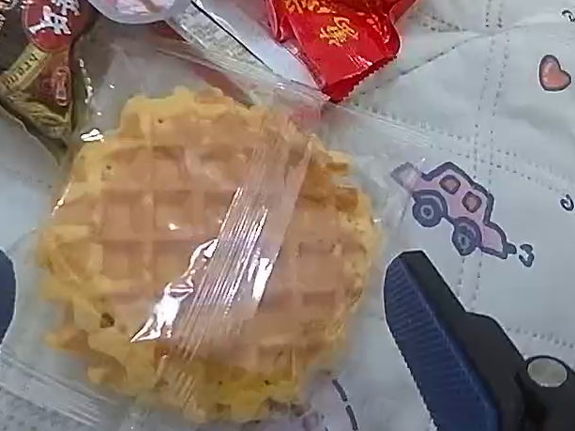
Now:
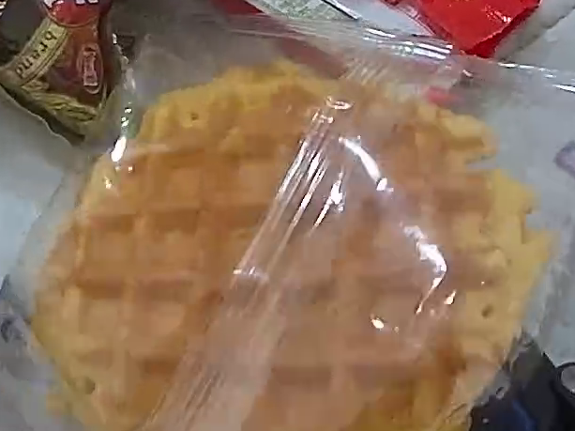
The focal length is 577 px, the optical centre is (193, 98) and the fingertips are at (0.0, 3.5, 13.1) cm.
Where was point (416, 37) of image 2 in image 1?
[293, 70]
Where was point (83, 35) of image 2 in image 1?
[58, 59]
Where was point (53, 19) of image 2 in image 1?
[36, 44]
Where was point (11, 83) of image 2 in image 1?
[0, 92]
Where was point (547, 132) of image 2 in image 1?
[388, 154]
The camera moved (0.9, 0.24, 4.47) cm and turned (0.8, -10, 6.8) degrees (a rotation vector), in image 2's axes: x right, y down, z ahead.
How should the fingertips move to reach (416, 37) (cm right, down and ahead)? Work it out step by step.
Match in image 1: (293, 70)
Lens distortion: too large to triangulate
Depth ≈ 13.1 cm
Right of the camera ≈ 5.3 cm
Down from the camera ≈ -1.5 cm
Offset = (right, down, depth) - fingertips = (5.3, -1.5, 13.1) - (0.0, 3.5, 13.1) = (5.3, -5.0, 0.0) cm
Between the fingers? no
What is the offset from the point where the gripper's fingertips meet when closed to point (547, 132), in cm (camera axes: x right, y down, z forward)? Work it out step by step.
Match in image 1: (388, 154)
Lens distortion: too large to triangulate
Depth ≈ 12.4 cm
Right of the camera ≈ 8.8 cm
Down from the camera ≈ 0.9 cm
Offset = (right, down, depth) - fingertips = (8.8, 0.9, 12.4) - (0.0, 3.5, 13.1) = (8.8, -2.6, -0.7) cm
Between the fingers? no
